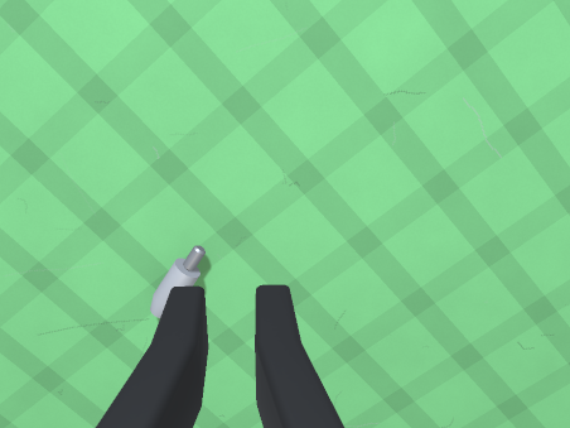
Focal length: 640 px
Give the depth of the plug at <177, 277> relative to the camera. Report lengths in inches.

10.5

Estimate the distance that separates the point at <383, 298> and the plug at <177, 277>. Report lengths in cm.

9.1

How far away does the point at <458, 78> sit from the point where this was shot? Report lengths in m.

0.244

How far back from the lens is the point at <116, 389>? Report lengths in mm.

304

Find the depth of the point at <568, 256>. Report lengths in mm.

277

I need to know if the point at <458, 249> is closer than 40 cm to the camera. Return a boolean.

true

